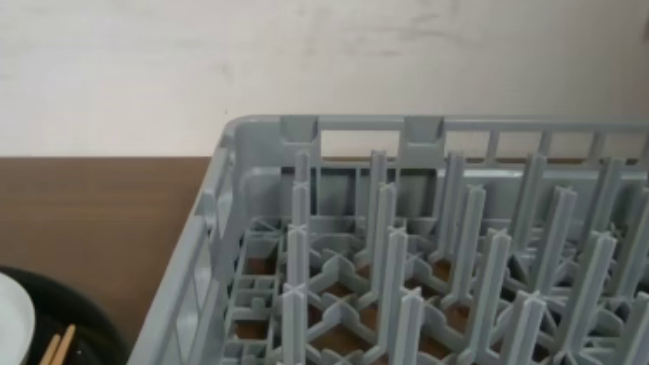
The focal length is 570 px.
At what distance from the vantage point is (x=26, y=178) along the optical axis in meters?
0.569

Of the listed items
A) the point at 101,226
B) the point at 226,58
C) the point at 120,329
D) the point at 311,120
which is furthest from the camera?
the point at 226,58

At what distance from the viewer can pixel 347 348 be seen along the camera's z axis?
0.340 m

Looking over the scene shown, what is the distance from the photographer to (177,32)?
1.873ft

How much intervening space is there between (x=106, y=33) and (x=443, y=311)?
0.429 meters

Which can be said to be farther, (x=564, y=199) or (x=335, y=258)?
(x=335, y=258)

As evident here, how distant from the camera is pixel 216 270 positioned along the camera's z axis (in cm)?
31.4

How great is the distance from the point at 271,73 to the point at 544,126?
27.5 centimetres

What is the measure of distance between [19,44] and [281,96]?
27.8 cm

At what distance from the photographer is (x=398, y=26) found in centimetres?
58.0

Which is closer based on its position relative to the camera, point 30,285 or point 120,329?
point 120,329

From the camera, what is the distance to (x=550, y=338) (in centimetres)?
33.8

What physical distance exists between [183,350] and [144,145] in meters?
0.422

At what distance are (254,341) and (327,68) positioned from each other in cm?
34.1

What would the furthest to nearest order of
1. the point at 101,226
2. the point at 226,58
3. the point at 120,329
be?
the point at 226,58
the point at 101,226
the point at 120,329

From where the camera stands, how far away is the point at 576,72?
1.999ft

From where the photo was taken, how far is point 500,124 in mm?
451

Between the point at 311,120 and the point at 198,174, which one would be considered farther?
the point at 198,174

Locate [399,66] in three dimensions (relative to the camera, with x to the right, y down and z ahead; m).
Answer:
(0.076, -0.118, 0.597)

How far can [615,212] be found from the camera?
450 millimetres

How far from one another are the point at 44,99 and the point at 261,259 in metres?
0.336

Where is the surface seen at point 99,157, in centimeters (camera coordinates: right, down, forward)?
(-25.4, -2.9, 61.8)

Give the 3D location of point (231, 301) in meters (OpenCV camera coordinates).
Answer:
(-0.061, 0.078, 0.362)
